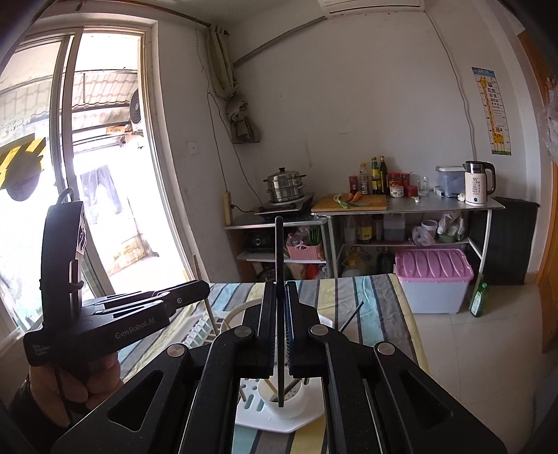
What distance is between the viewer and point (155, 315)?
114 mm

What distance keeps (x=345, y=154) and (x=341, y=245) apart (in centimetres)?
65.6

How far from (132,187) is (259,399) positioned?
3189mm

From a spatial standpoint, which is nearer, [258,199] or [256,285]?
[256,285]

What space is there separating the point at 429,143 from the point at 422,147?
6.5 centimetres

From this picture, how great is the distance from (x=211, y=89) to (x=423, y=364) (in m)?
1.863

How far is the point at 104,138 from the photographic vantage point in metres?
2.028

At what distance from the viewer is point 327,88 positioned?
1.295 m

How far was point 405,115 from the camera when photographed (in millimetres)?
1130

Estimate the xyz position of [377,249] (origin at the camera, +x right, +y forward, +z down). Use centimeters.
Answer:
(74.5, 146.9, 11.3)

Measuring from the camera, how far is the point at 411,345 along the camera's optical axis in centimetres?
31.6

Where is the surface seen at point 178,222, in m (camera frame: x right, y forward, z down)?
(-0.634, 1.274, -0.075)

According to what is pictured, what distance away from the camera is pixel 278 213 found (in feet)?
4.349

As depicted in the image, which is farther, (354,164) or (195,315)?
(354,164)

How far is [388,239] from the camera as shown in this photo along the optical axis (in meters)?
1.375

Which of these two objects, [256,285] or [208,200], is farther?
[208,200]

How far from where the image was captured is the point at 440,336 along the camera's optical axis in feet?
2.945

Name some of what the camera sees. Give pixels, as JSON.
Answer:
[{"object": "cup", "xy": [284, 402]}, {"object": "window", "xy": [87, 175]}, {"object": "black chopstick", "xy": [279, 265]}]
